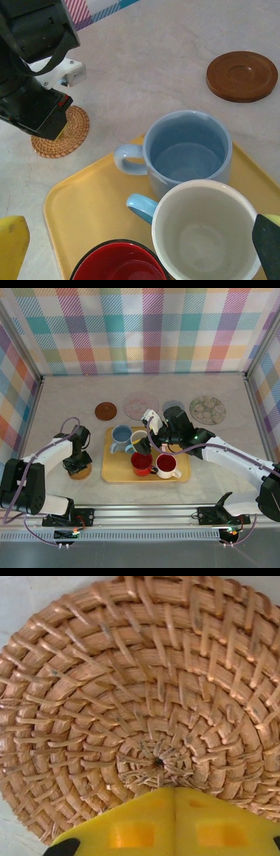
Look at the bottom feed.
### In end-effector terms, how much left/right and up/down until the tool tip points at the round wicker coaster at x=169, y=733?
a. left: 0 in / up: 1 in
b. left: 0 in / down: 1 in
a.

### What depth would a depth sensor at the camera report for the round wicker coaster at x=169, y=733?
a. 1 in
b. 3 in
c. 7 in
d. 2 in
b.

